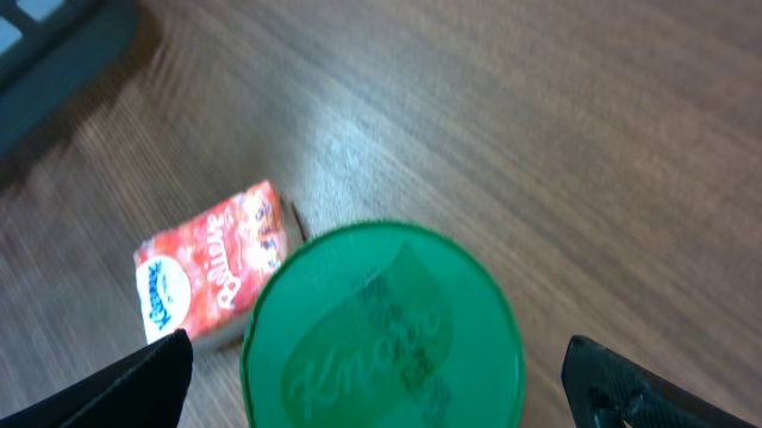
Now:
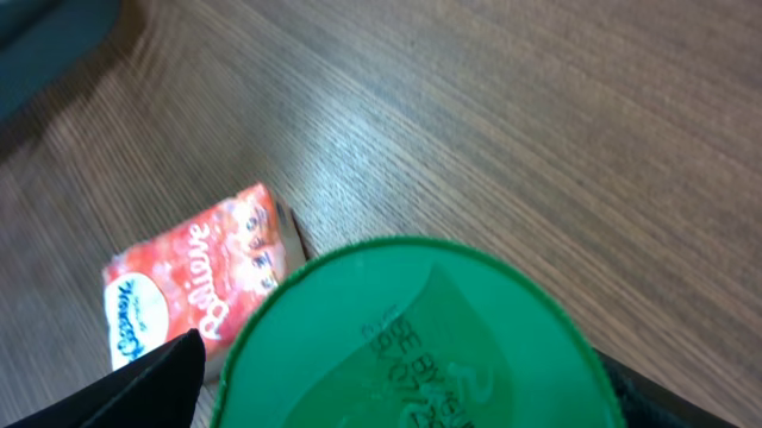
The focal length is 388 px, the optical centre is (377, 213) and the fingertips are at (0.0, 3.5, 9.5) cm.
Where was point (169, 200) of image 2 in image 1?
[186, 195]
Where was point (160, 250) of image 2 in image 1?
[182, 236]
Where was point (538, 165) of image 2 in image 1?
[503, 166]
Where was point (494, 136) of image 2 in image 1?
[467, 140]
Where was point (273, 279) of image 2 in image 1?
[277, 259]
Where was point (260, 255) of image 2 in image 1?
[266, 239]
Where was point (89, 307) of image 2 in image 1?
[119, 286]
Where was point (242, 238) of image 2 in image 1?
[251, 226]
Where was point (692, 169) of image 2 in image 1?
[631, 169]
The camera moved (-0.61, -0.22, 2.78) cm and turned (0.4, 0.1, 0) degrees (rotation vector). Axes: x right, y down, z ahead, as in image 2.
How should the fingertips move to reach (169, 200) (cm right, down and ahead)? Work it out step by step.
Match in image 1: (186, 195)
Lens distortion: small
Without the rotation = (186, 195) rotated by (-0.4, -0.1, 0) degrees = (185, 198)
Parallax in x = 185 - 169 = 16 px
Pixels from centre = 185 - 377 = -192 px
Depth = (focal length * move right - pixels from centre * move ahead) / parallax = (388 * (-0.61) - (-192) * 2.78) / 16 = (-236.68 - (-533.76)) / 16 = 297.08 / 16 = 18.6 cm
Right of the camera = (x - centre x) * depth / focal length = (169 - 377) * 18.6 / 388 = -10.0 cm
Down from the camera = (y - centre y) * depth / focal length = (200 - 213) * 18.6 / 388 = -0.6 cm
Offset = (right, down, depth) - fingertips = (-10.0, -0.6, 18.6) - (0.0, 3.5, 9.5) = (-10.0, -4.1, 9.1) cm
Between the fingers? no
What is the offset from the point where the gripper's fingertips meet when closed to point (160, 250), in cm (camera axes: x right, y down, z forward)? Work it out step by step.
Match in image 1: (182, 236)
Lens distortion: small
Without the rotation = (182, 236) rotated by (-0.4, -0.1, 0) degrees = (181, 239)
Parallax in x = 181 - 160 = 21 px
Pixels from centre = 181 - 377 = -196 px
Depth = (focal length * move right - pixels from centre * move ahead) / parallax = (388 * (-0.61) - (-196) * 2.78) / 21 = (-236.68 - (-544.88)) / 21 = 308.2 / 21 = 14.7 cm
Right of the camera = (x - centre x) * depth / focal length = (160 - 377) * 14.7 / 388 = -8.2 cm
Down from the camera = (y - centre y) * depth / focal length = (250 - 213) * 14.7 / 388 = 1.4 cm
Offset = (right, down, depth) - fingertips = (-8.2, 1.4, 14.7) - (0.0, 3.5, 9.5) = (-8.2, -2.1, 5.2) cm
Between the fingers? no
